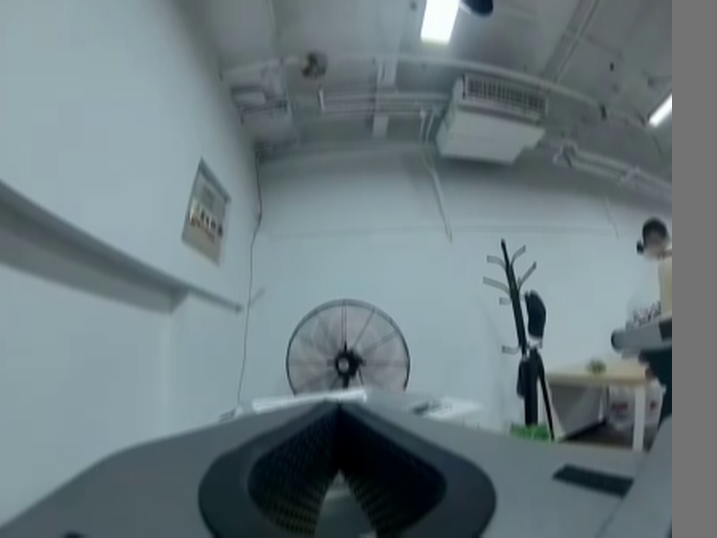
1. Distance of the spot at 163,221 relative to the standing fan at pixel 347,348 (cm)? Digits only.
127
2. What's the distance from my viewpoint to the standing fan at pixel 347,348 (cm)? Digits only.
149
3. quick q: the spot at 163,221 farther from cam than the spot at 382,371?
No.
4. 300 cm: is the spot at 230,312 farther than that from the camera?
No.
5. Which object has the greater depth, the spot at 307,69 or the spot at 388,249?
spot at 388,249
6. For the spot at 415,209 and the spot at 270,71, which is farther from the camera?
spot at 415,209
